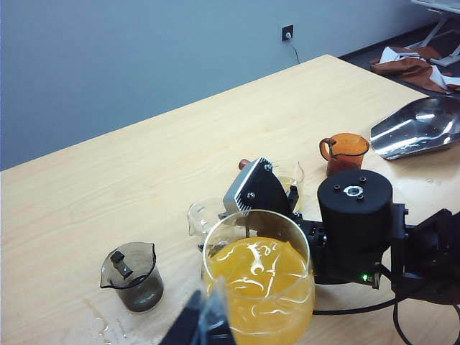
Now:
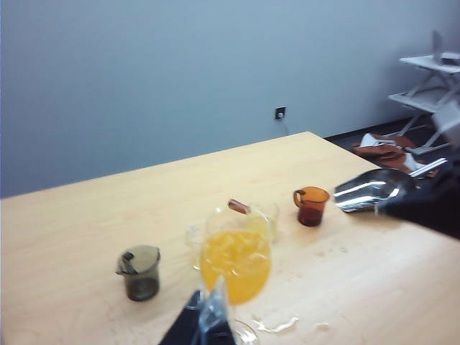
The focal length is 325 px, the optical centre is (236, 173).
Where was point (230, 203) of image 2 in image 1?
[241, 164]
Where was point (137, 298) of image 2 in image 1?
[137, 308]
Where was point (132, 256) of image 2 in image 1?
[123, 257]
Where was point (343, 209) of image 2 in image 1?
[383, 156]
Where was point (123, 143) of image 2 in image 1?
[117, 89]
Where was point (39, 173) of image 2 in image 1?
[32, 133]
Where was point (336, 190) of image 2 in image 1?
[372, 133]
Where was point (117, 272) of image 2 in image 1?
[103, 286]
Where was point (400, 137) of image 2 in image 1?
[424, 48]
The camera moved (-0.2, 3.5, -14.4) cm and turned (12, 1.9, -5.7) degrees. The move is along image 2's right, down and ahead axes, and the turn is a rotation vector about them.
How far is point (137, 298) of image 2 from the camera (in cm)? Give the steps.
In image 1: (137, 308)
Lens distortion: small
With the camera's turn undone = (137, 308) rotated by (-12, -1.9, 5.7) degrees = (94, 386)
Shift in y = 386 − 298 = 88 px
Pixels from centre = 386 − 173 = 213 px
Depth = (focal length × move down − pixels from centre × move ahead) / shift = (325 × 3.5 − 213 × (-14.4)) / 88 = (1137.5 − (-3067.2)) / 88 = 4204.7 / 88 = 47.8 cm
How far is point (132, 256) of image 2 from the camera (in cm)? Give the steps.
In image 1: (123, 257)
Lens distortion: small
With the camera's turn undone = (123, 257) rotated by (-12, -1.9, 5.7) degrees = (89, 323)
Shift in y = 323 − 256 = 67 px
Pixels from centre = 323 − 173 = 150 px
Depth = (focal length × move down − pixels from centre × move ahead) / shift = (325 × 3.5 − 150 × (-14.4)) / 67 = (1137.5 − (-2160)) / 67 = 3297.5 / 67 = 49.2 cm
